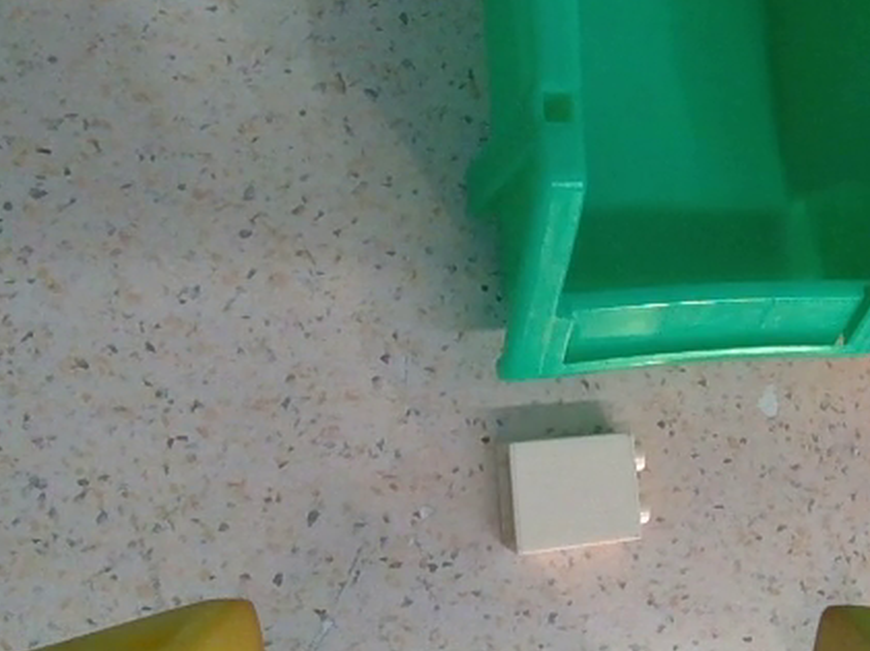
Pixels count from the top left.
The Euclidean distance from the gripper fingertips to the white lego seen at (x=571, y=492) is fourteen centimetres.
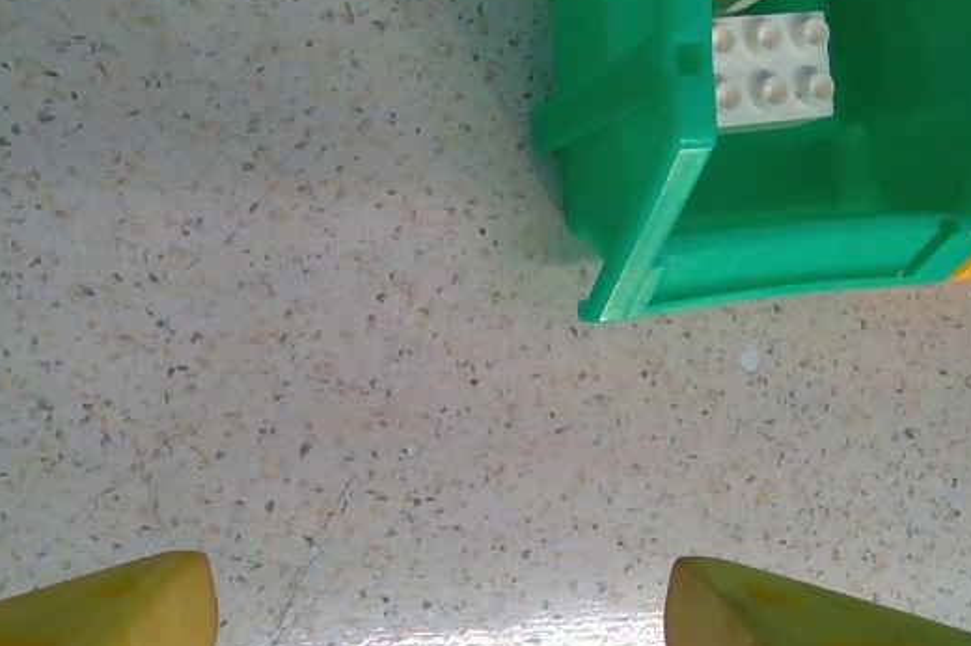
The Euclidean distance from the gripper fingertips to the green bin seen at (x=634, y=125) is twelve centimetres.
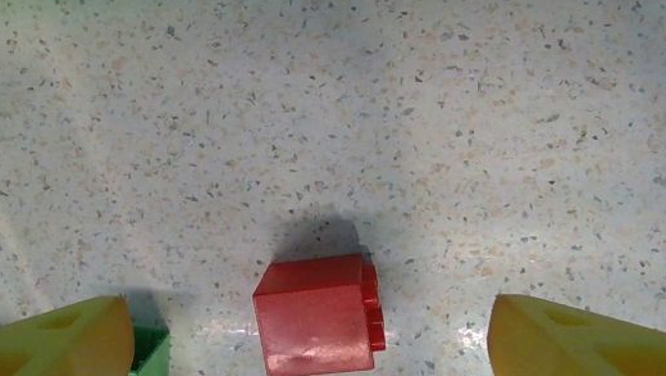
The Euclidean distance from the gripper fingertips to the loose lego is eight centimetres.
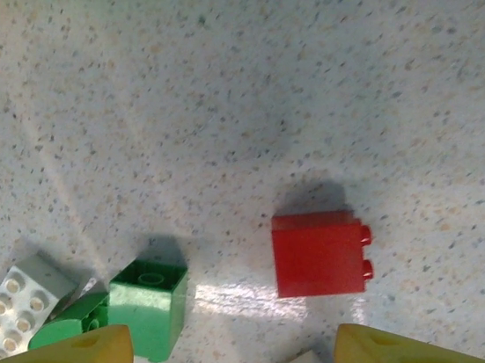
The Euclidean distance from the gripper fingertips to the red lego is seven centimetres.
